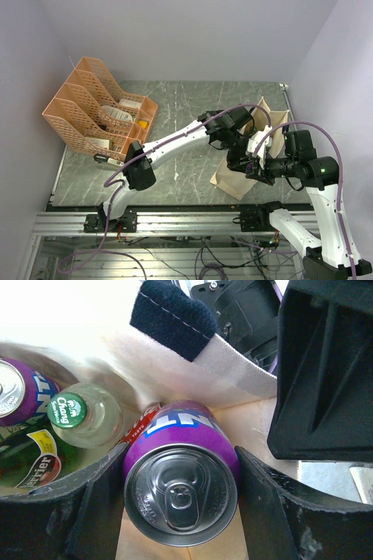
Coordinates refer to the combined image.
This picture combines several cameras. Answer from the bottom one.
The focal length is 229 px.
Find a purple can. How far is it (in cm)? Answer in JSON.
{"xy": [180, 493], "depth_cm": 10.4}
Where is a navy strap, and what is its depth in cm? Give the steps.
Position in the image: (173, 316)
Opposite edges: (157, 342), (186, 296)
Span in pixels = sqrt((186 - 157)^2 + (342 - 296)^2) = 54 px
Actual span ≈ 2.3 cm
Depth = focal length * actual span / span in pixels = 229 * 2.3 / 54 = 9.8 cm
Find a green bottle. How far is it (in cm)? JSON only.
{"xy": [35, 463], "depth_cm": 19.0}
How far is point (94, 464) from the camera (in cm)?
10.6
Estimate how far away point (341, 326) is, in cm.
6.3
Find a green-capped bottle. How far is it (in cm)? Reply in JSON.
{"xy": [81, 413], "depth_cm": 16.3}
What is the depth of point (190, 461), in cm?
10.4
